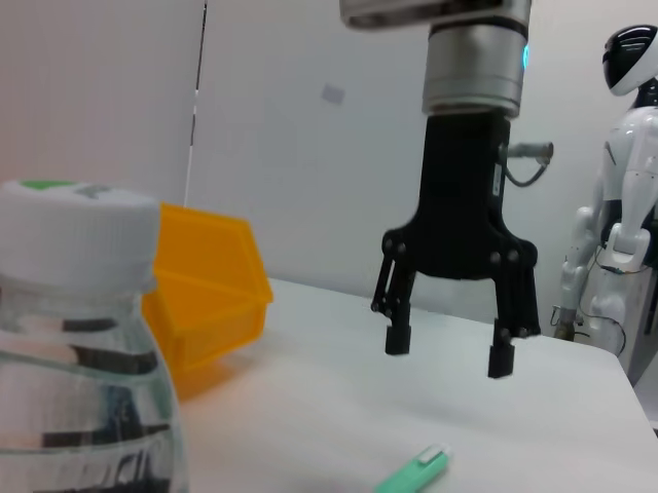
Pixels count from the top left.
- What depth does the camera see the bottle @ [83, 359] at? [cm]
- About 13.3cm.
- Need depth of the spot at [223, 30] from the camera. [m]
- Looks like 0.864m.
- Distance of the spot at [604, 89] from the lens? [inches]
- Its depth is about 91.7in.
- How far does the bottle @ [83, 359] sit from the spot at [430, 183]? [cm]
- Close to 27.8cm.
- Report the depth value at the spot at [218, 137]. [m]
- Around 0.883m.
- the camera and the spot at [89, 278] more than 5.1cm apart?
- yes
